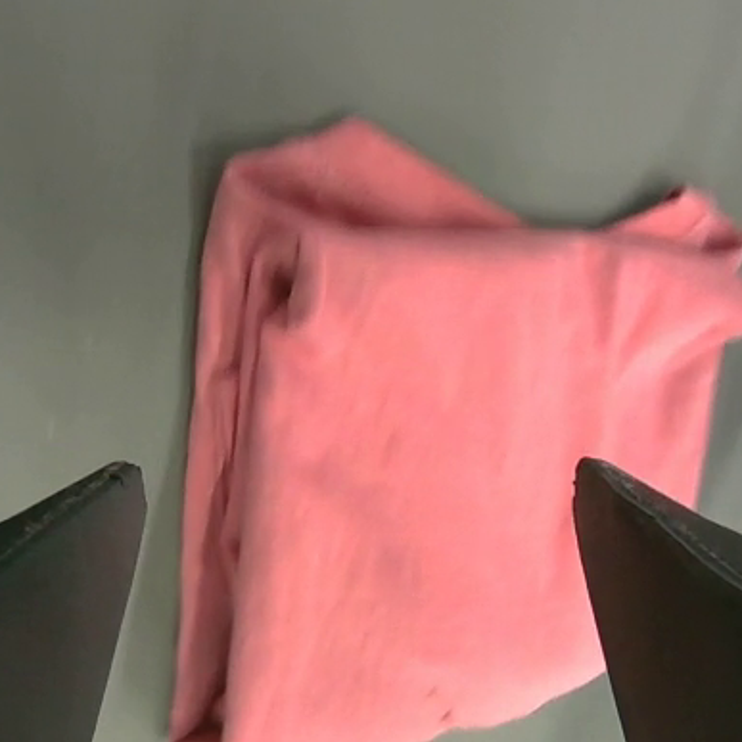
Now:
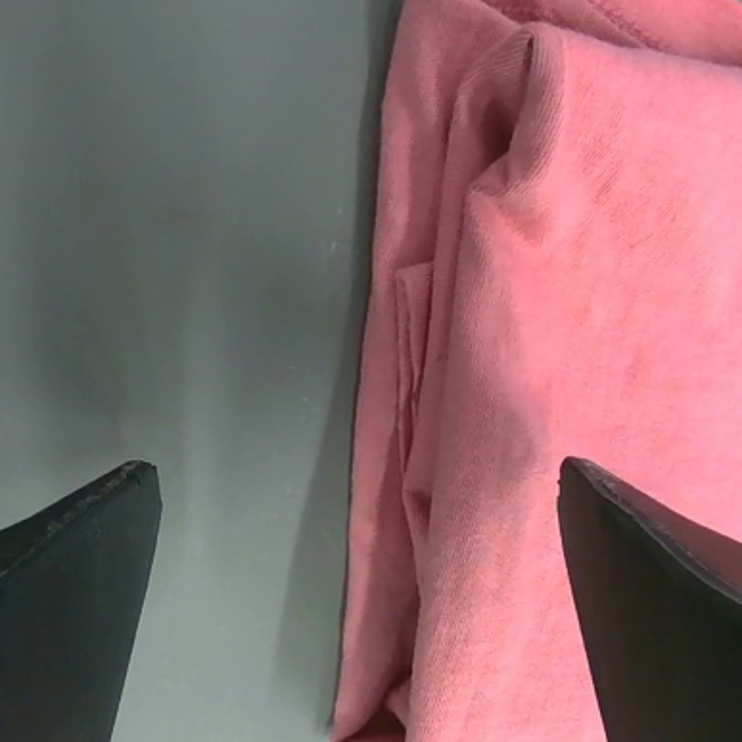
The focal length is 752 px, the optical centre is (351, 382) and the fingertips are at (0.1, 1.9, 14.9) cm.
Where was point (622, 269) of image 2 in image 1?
[375, 379]
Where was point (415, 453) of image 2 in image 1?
[230, 510]
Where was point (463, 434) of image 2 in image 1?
[262, 497]
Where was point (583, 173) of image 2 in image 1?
[342, 317]
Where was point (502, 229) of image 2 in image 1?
[285, 356]
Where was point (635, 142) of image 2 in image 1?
[378, 295]
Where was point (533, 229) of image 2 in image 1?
[308, 355]
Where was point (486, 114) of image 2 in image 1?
[273, 277]
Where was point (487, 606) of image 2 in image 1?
[283, 624]
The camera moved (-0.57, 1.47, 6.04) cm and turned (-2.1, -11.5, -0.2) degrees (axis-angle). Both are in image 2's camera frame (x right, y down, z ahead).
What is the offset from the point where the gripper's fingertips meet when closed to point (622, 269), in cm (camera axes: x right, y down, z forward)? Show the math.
Same point in image 1: (375, 379)
Lens distortion: small
With the camera's turn undone = (375, 379) rotated by (2.1, 11.5, 0.2) degrees = (529, 351)
Disparity in x = 529 - 622 = -93 px
Pixels from centre = 529 - 351 = 178 px
Depth = (focal length * move right - pixels from centre * move ahead) / disparity = (752 * (-0.57) - 178 * 6.04) / (-93) = (-428.64 - 1075.12) / (-93) = -1503.76 / (-93) = 16.2 cm
Right of the camera = (x - centre x) * depth / focal length = (622 - 351) * 16.2 / 752 = 5.8 cm
Down from the camera = (y - centre y) * depth / focal length = (269 - 382) * 16.2 / 752 = -2.4 cm
Offset = (right, down, depth) - fingertips = (5.8, -2.4, 16.2) - (0.1, 1.9, 14.9) = (5.7, -4.3, 1.3) cm
Would closing now pinch that exact spot? no
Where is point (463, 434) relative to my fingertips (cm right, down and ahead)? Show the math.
Same point in image 1: (262, 497)
Lens distortion: small
With the camera's turn undone = (262, 497) rotated by (2.1, 11.5, 0.2) degrees = (413, 468)
Disparity in x = 413 - 463 = -50 px
Pixels from centre = 413 - 351 = 62 px
Depth = (focal length * move right - pixels from centre * move ahead) / disparity = (752 * (-0.57) - 62 * 6.04) / (-50) = (-428.64 - 374.48) / (-50) = -803.12 / (-50) = 16.1 cm
Right of the camera = (x - centre x) * depth / focal length = (463 - 351) * 16.1 / 752 = 2.4 cm
Down from the camera = (y - centre y) * depth / focal length = (434 - 382) * 16.1 / 752 = 1.1 cm
Offset = (right, down, depth) - fingertips = (2.4, 1.1, 16.1) - (0.1, 1.9, 14.9) = (2.3, -0.8, 1.2) cm
Would closing now pinch that exact spot? maybe
